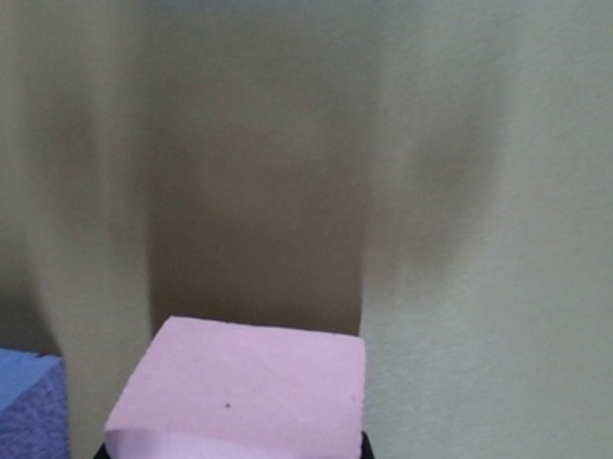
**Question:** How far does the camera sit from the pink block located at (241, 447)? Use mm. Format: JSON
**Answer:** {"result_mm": 123}

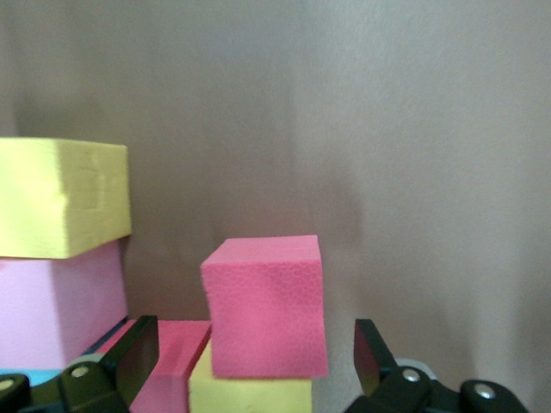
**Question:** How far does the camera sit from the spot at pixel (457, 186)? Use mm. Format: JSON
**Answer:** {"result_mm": 202}

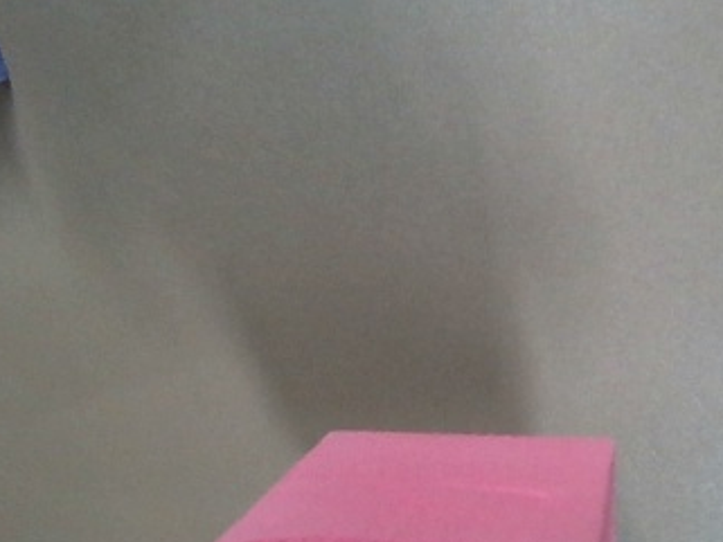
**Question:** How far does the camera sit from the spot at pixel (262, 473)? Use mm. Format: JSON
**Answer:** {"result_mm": 259}

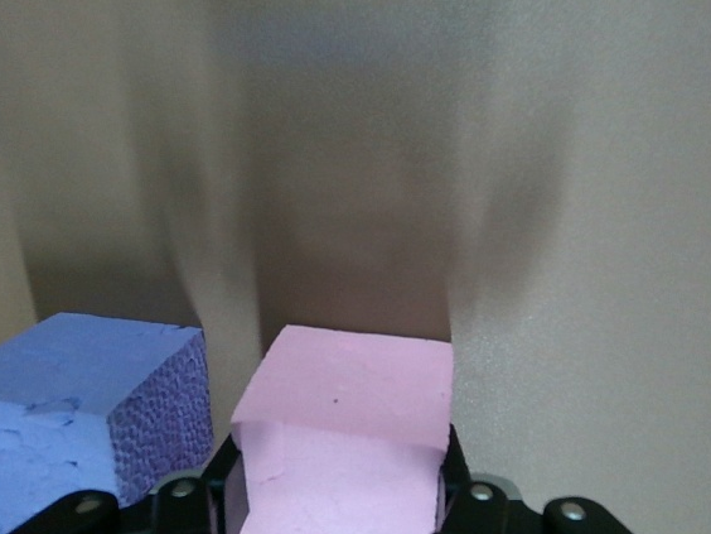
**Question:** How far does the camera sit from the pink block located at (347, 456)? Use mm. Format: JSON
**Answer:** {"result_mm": 126}

